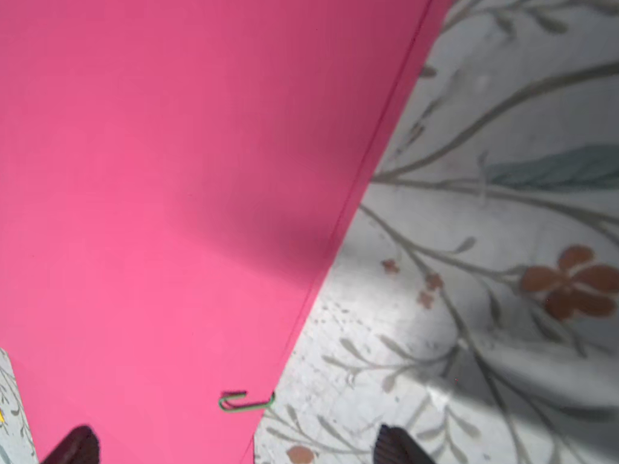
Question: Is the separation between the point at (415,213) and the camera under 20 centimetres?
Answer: Yes.

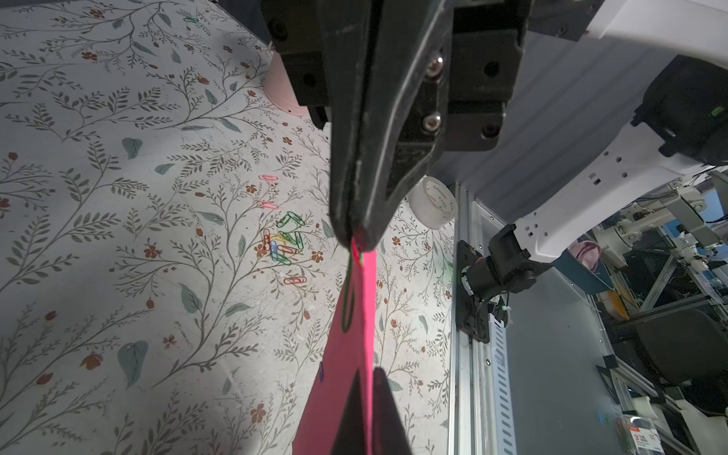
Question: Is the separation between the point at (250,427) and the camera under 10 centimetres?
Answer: No.

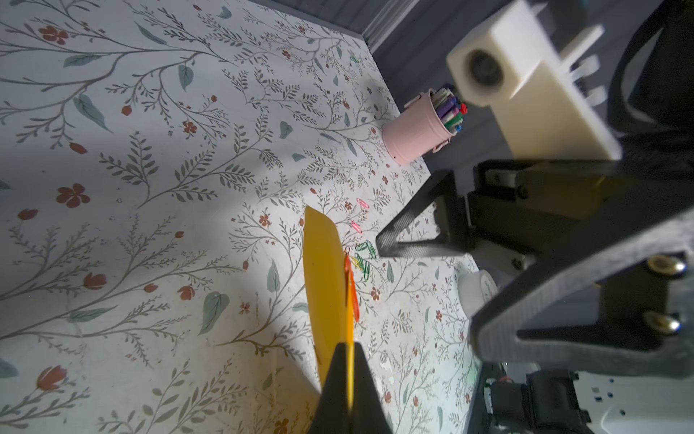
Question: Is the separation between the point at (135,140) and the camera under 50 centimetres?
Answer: Yes.

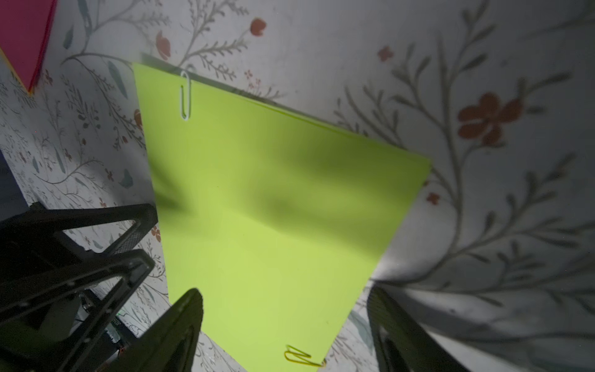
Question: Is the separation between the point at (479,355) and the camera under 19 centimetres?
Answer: Yes.

